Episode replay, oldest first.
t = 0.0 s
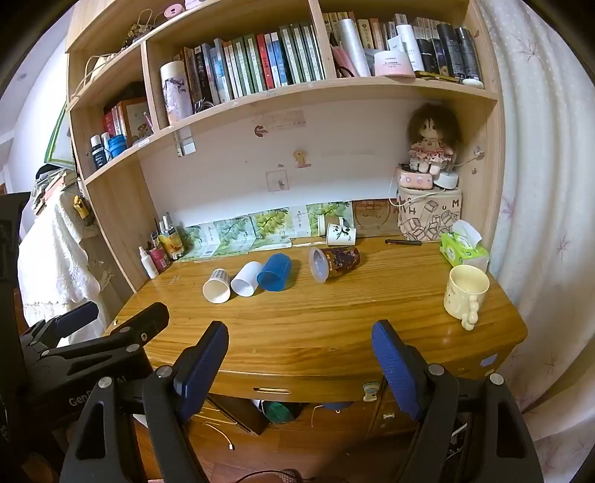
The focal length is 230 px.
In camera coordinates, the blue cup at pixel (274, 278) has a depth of 55.7 cm.
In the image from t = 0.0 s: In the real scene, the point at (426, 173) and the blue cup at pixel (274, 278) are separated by 52.2 cm, point to point.
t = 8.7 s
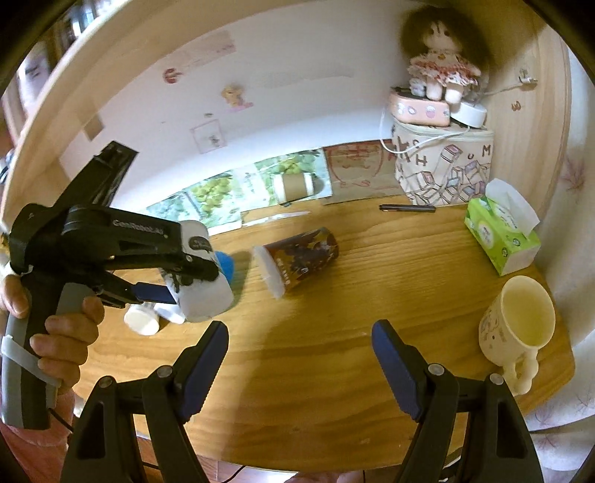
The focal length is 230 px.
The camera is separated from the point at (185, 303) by 17.9 cm.
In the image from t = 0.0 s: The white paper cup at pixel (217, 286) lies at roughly 55.9 cm from the camera.
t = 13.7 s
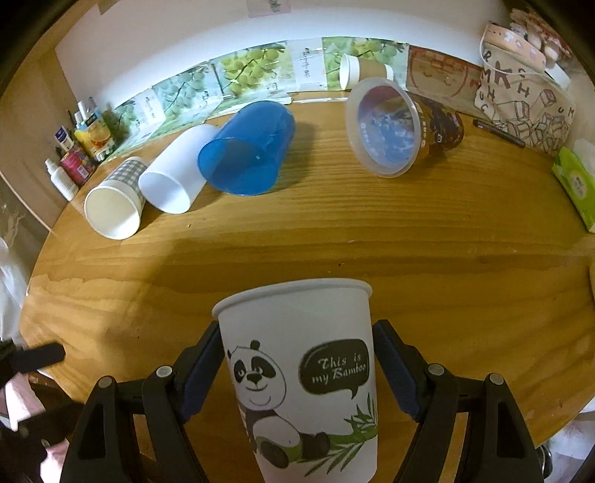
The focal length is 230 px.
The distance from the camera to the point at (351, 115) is 18.2 cm.
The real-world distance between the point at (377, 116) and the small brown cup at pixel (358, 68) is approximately 18.1 cm.
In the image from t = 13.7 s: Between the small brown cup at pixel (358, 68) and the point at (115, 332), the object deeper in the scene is the small brown cup at pixel (358, 68).
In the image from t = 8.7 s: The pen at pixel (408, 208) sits 39.7 cm from the camera.
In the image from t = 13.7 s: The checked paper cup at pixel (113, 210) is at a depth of 17.9 cm.
